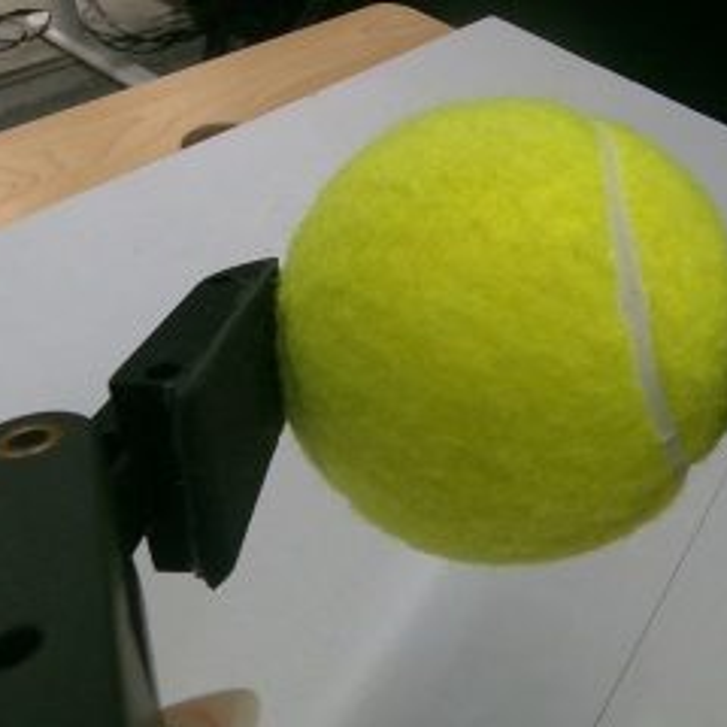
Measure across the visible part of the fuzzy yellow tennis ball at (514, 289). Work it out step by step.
True size ~ 6.5 cm
Endpoints: (514, 98), (514, 561)
Size in pixels = 561 - 98 = 463 px
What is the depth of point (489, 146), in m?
0.085
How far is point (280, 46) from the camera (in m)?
0.476
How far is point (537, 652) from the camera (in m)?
0.198
